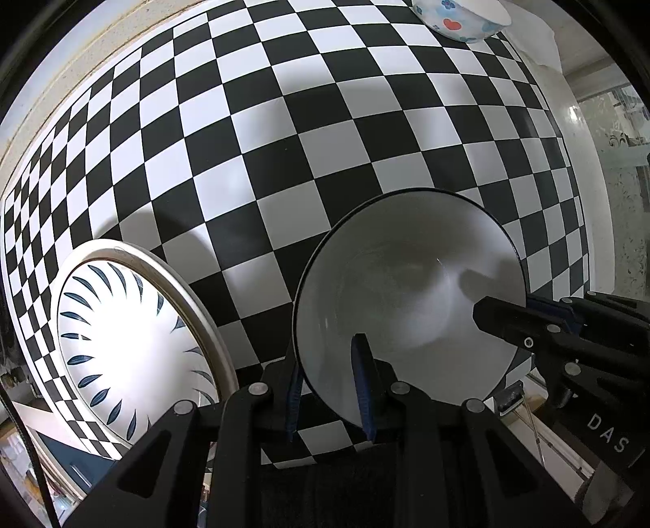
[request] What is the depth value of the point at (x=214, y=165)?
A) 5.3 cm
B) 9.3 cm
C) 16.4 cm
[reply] C)
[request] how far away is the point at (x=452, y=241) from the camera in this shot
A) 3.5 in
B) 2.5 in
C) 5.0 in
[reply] C)
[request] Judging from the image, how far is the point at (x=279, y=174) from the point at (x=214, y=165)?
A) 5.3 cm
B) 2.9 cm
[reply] A)
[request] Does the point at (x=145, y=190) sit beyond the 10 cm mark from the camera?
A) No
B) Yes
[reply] B)
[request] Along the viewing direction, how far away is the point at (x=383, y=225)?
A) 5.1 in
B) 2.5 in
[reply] A)
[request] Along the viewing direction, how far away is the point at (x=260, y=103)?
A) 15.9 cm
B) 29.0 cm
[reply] A)
